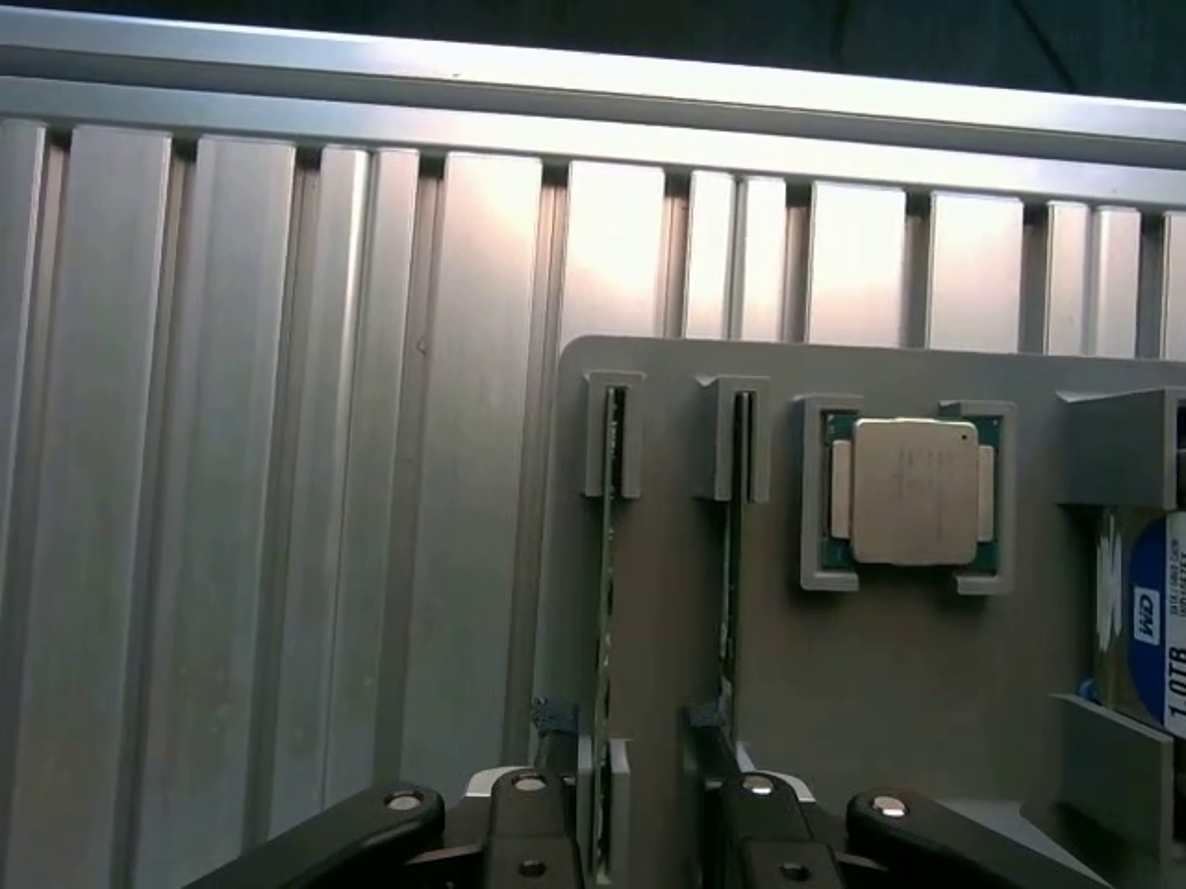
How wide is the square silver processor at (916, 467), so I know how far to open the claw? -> Close to 3.7 cm.
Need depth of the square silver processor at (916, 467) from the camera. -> It's 21.4 cm away.
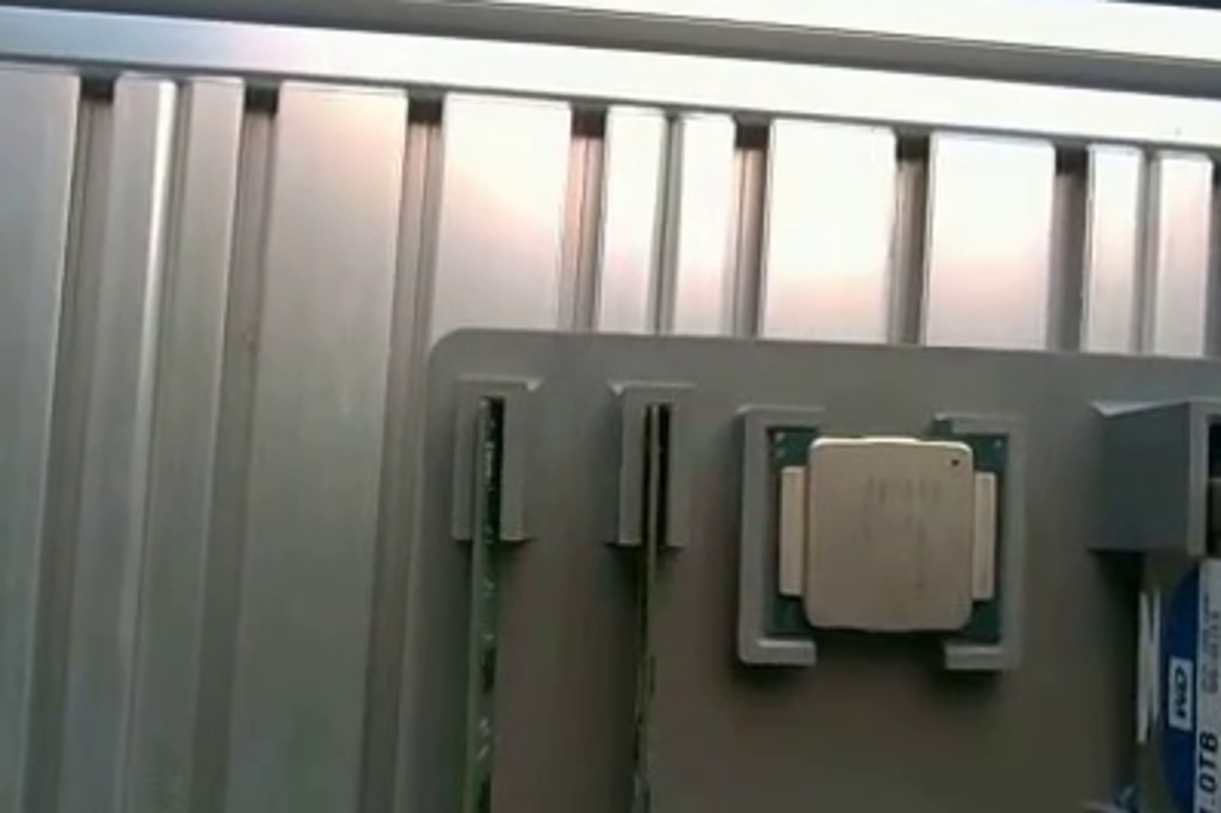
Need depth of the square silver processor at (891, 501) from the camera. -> It's 27.1 cm away.
